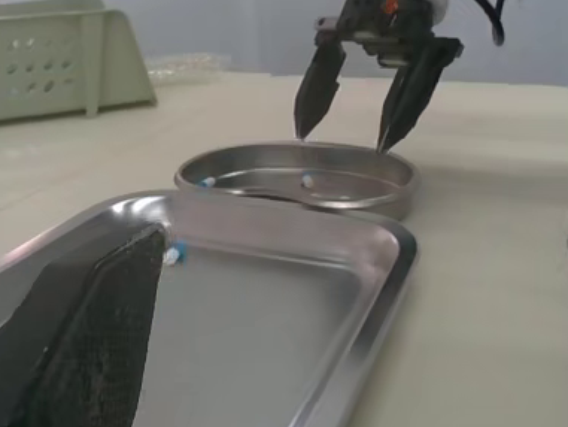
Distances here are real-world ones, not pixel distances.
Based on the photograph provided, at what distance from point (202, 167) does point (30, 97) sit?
29.7 cm

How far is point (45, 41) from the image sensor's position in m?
0.622

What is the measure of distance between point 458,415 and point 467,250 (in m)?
0.131

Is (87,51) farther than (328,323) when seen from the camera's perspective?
Yes

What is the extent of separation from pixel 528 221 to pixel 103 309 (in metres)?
0.337

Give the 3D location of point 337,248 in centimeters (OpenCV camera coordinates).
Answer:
(3.1, 1.9, 32.9)

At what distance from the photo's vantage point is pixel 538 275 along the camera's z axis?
303 mm

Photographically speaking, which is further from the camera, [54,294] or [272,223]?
[272,223]

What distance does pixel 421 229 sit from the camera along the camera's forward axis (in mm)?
358

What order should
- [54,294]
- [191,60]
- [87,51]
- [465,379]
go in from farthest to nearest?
[191,60], [87,51], [465,379], [54,294]

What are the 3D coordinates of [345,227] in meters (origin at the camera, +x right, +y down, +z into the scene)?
(0.035, 0.008, 0.331)

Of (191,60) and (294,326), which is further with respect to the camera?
(191,60)

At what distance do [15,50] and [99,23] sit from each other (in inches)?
3.49

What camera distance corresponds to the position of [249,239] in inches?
13.77

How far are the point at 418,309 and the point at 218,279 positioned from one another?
0.353 ft

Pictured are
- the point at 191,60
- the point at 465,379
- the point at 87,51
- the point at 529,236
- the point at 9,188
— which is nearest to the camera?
the point at 465,379

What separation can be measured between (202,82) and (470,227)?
20.68 inches

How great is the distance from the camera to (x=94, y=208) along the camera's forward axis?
378 millimetres

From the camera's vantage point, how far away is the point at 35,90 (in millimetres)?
640

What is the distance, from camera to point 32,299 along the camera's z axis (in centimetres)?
7.1

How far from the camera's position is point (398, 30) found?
360mm

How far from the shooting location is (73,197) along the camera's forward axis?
443 mm

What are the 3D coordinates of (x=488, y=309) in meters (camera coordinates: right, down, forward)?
(0.098, 0.046, 0.277)
